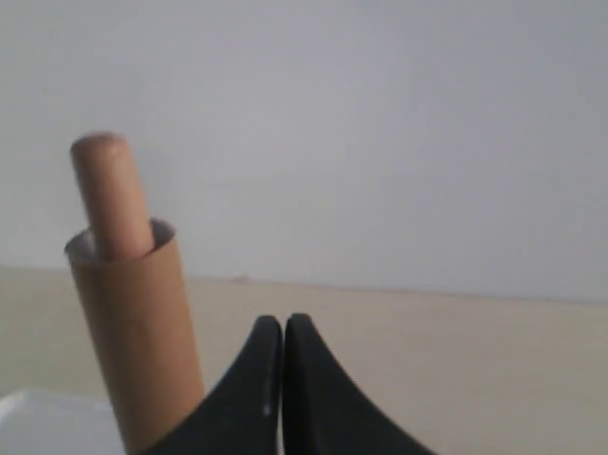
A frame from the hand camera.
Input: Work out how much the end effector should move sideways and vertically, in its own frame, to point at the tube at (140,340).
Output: It's 6.6 cm left and 6.1 cm down in the gripper's frame.
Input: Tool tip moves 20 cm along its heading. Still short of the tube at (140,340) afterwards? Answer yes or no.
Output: no
